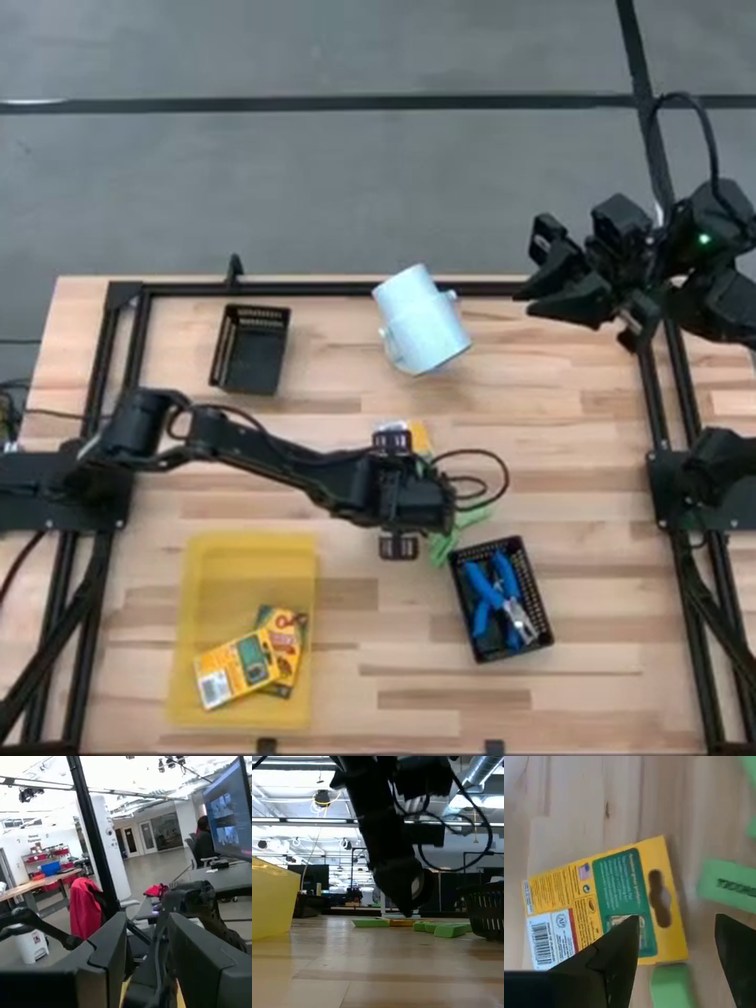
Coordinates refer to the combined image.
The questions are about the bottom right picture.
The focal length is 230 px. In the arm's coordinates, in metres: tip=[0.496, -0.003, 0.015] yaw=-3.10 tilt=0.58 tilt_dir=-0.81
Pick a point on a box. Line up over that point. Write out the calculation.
Box: at (601, 907)
Spot straight below the gripper: (692, 920)
Gap right in the picture ≈ -0.055 m
Gap up in the picture ≈ 0.007 m
Picture right, in the arm's axes = (cos(yaw), sin(yaw)) = (cos(-3.10), sin(-3.10)) = (-0.999, -0.042)
Picture up, in the arm's axes = (-sin(yaw), cos(yaw)) = (0.042, -0.999)
Move = gap right × picture right + gap up × picture up = -0.055 × (-0.999, -0.042) + 0.007 × (0.042, -0.999) = (0.055, -0.005) m
Target = tip + move = (0.496, -0.003) + (0.055, -0.005) = (0.551, -0.008) m
Length of the move = √(0.055² + (-0.005)²) = 0.055 m
Already lined up (within 0.02 m)? 0.055 ≥ 0.02, so no
